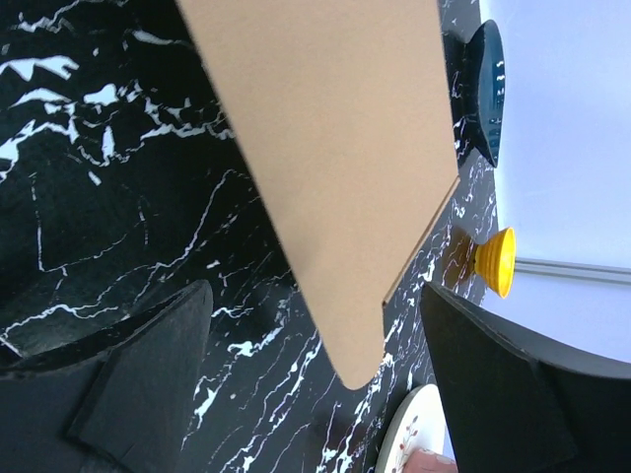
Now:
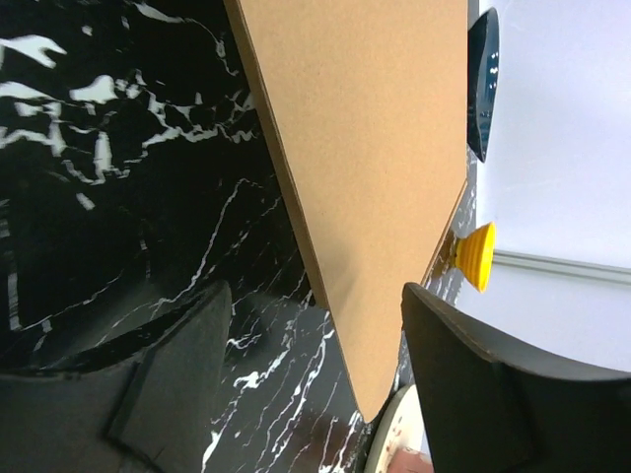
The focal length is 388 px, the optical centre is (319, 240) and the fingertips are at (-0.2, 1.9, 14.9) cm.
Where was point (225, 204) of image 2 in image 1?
[214, 189]
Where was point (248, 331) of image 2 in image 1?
[241, 303]
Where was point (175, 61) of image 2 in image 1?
[166, 73]
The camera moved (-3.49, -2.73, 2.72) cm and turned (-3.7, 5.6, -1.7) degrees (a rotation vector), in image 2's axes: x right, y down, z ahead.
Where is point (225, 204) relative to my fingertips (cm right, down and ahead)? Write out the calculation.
Match in image 1: (214, 189)
Lens distortion: small
Without the rotation = (214, 189) rotated by (3.7, -5.6, 1.7) degrees = (173, 157)
Shift in x = 173 - 225 = -52 px
Pixels from centre = 173 - 319 = -146 px
Depth = (focal length · move right - pixels from centre · move ahead) / shift = (388 · (-3.49) - (-146) · 2.72) / (-52) = (-1354.12 - (-397.12)) / (-52) = -957 / (-52) = 18.4 cm
Right of the camera = (x - centre x) · depth / focal length = (225 - 319) · 18.4 / 388 = -4.5 cm
Down from the camera = (y - centre y) · depth / focal length = (204 - 240) · 18.4 / 388 = -1.7 cm
Offset = (right, down, depth) - fingertips = (-4.5, -1.7, 18.4) - (-0.2, 1.9, 14.9) = (-4.3, -3.6, 3.5) cm
Would closing now pinch that exact spot? no
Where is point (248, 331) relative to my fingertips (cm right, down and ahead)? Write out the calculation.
Match in image 1: (241, 303)
Lens distortion: small
Without the rotation = (241, 303) rotated by (3.7, -5.6, 1.7) degrees = (200, 276)
Shift in y = 276 - 331 = -55 px
Pixels from centre = 276 - 240 = 36 px
Depth = (focal length · move down - pixels from centre · move ahead) / shift = (388 · (-2.73) - 36 · 2.72) / (-55) = (-1059.24 - 97.92) / (-55) = -1157.16 / (-55) = 21.0 cm
Right of the camera = (x - centre x) · depth / focal length = (248 - 319) · 21.0 / 388 = -3.8 cm
Down from the camera = (y - centre y) · depth / focal length = (331 - 240) · 21.0 / 388 = 4.9 cm
Offset = (right, down, depth) - fingertips = (-3.8, 4.9, 21.0) - (-0.2, 1.9, 14.9) = (-3.6, 3.0, 6.1) cm
Would closing now pinch that exact spot? no
